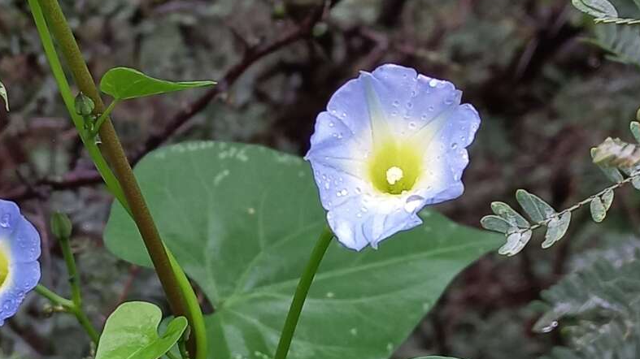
Query: Where along the depth axis is the blue morning glory flower located at (389, 152), counting from the camera?
a. 23.2 centimeters b. 65.9 centimeters c. 111.1 centimeters d. 39.1 centimeters
Result: a
Query: Which is the far one, pixel (258, 122) or pixel (612, 320)?
a. pixel (612, 320) b. pixel (258, 122)
Result: b
Query: Ranking pixel (511, 92) and pixel (349, 137) by distance from the camera, which comes out farther?
a. pixel (511, 92) b. pixel (349, 137)
Result: a
Query: What's the as-the-crow-flies distance from pixel (258, 122) to the blue morning glory flower located at (389, 152)?
a. 6.1 centimeters b. 21.4 centimeters c. 9.3 centimeters d. 14.1 centimeters
Result: d
Query: Estimate the true distance between pixel (511, 92) and pixel (349, 137).
a. 16.6 centimeters b. 6.0 centimeters c. 27.5 centimeters d. 10.0 centimeters
Result: a
